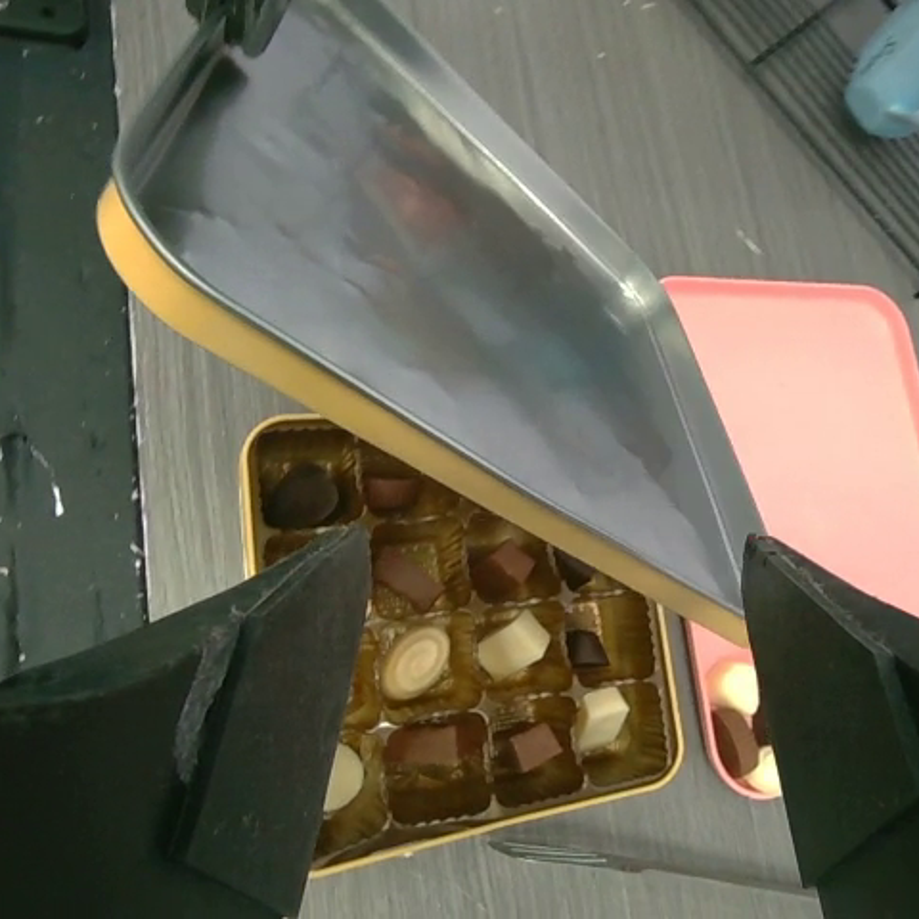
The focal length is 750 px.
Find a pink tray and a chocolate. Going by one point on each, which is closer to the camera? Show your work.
Pink tray: at (808, 364), depth ~ 50.0 cm
Chocolate: at (303, 498), depth ~ 33.2 cm
Depths: 33.2 < 50.0
Answer: chocolate
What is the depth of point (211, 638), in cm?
8.7
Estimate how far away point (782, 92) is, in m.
0.552
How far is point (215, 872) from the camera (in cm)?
8.5
